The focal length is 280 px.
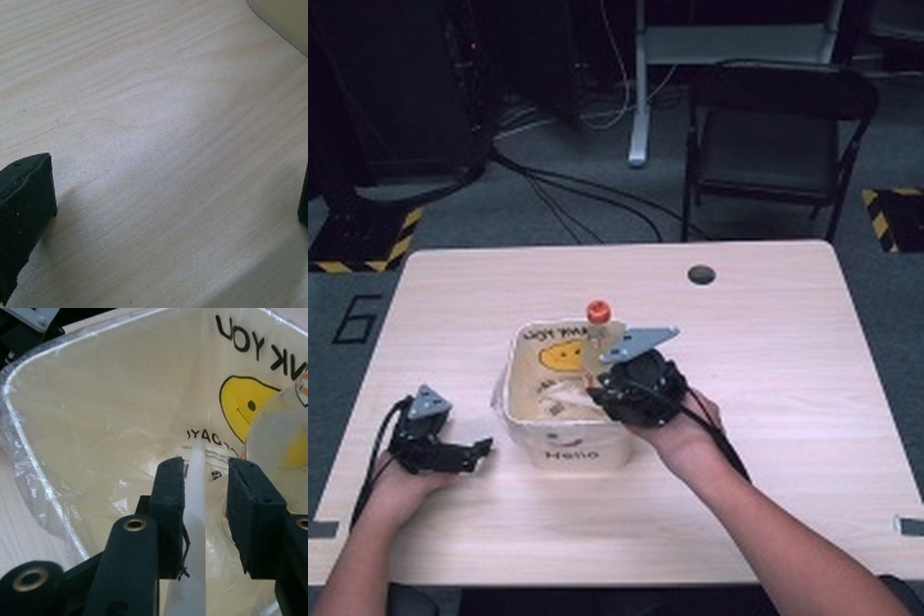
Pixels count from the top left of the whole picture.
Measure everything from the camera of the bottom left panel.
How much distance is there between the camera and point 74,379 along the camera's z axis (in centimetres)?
16.8

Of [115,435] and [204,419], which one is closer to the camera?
[115,435]

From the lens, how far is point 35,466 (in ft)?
0.37

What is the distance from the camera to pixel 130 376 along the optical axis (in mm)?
190

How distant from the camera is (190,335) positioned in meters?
0.19

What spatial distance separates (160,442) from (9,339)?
14.5 centimetres

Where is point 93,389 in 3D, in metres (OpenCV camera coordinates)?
(-0.038, -0.046, 0.180)

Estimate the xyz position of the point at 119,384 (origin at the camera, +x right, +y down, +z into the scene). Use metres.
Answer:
(-0.022, -0.052, 0.189)

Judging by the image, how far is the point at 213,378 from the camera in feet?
0.73

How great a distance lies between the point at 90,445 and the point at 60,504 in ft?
0.33

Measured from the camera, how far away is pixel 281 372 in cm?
17.4

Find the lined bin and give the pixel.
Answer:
(38, 436)

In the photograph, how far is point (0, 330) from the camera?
0.745ft

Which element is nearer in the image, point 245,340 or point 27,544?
point 245,340

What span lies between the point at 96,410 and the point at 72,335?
0.156 feet

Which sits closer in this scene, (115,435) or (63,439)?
(63,439)

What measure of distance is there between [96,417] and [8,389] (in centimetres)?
6.1

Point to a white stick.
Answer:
[192, 520]

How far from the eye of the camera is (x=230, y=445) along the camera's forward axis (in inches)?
10.14
